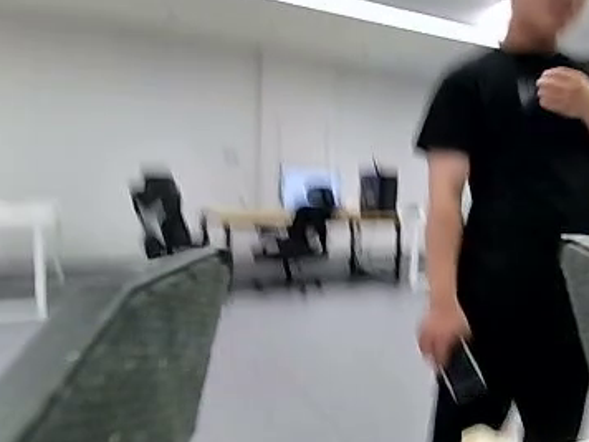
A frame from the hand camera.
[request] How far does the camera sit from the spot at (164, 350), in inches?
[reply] Approximately 3.0 in.
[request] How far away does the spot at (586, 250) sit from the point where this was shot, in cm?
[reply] The camera is 8.0 cm from the spot at (586, 250).
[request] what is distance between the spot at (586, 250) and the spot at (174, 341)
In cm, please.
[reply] I get 6.9 cm.
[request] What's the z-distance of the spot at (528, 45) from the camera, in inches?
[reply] About 38.7 in.
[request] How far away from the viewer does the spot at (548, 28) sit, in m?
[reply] I'd estimate 0.956 m.
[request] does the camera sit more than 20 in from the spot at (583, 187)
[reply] Yes
